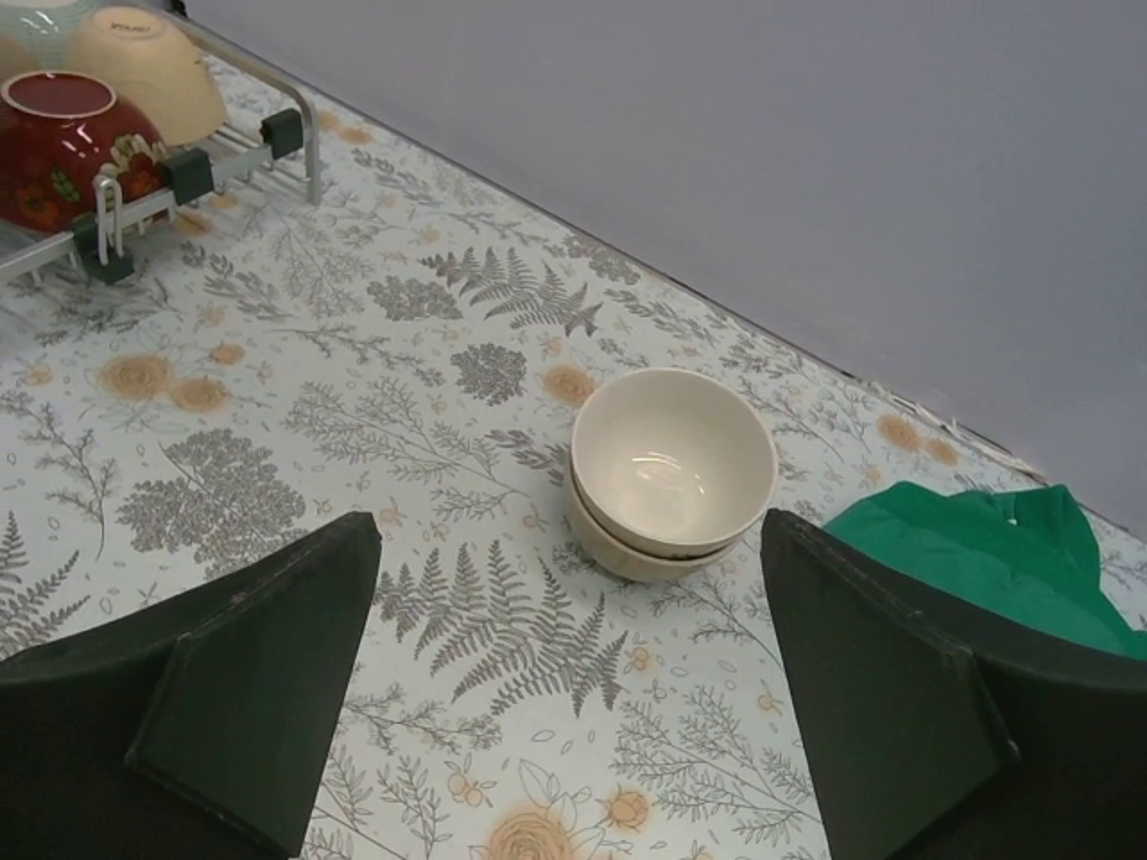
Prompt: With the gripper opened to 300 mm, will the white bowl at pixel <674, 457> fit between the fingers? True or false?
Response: true

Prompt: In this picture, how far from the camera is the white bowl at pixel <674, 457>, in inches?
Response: 17.4 in

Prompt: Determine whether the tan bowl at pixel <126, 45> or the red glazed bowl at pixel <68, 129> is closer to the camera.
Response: the red glazed bowl

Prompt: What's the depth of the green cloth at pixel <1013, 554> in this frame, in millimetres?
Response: 438 mm

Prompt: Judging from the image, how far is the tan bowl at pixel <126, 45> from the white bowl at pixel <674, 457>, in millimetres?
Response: 470 mm

